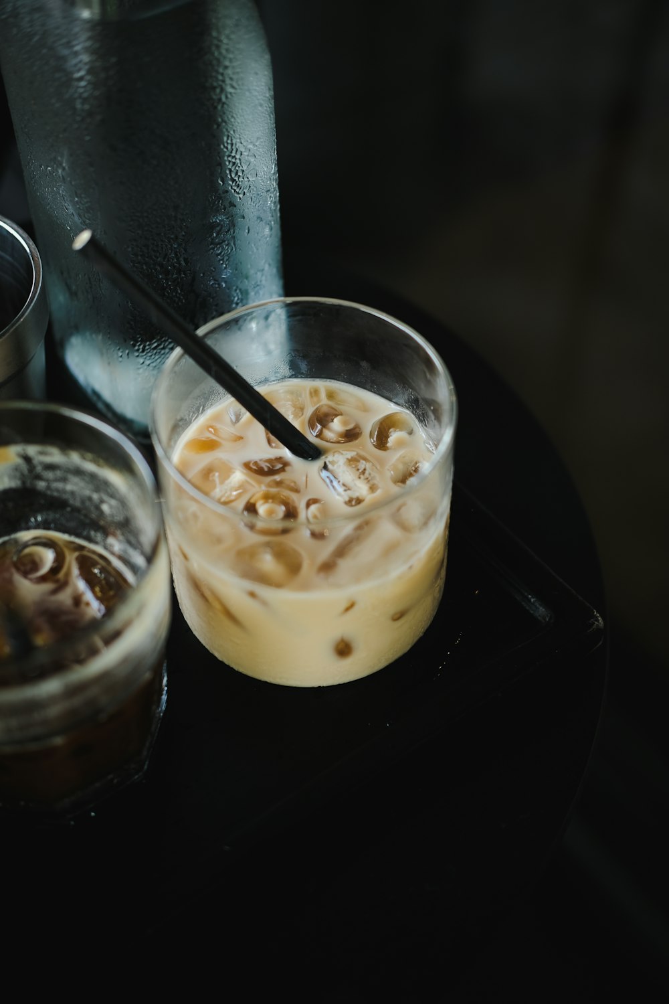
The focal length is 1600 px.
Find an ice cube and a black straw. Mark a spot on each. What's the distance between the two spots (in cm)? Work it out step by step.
Ice cube: pixel (269, 562), depth ≈ 43.8 cm
Black straw: pixel (197, 349), depth ≈ 44.8 cm
Offset across the image ≈ 6.3 cm
Depth offset = 44.8 − 43.8 = 1.0 cm
Total distance = √(offset across the image² + depth offset²) = √(6.3² + 1.0²) = 6.4 cm
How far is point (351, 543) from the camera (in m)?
0.439
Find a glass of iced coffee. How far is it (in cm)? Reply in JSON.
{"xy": [308, 517], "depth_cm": 46.1}
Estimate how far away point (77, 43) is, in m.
0.469
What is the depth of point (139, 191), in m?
0.496
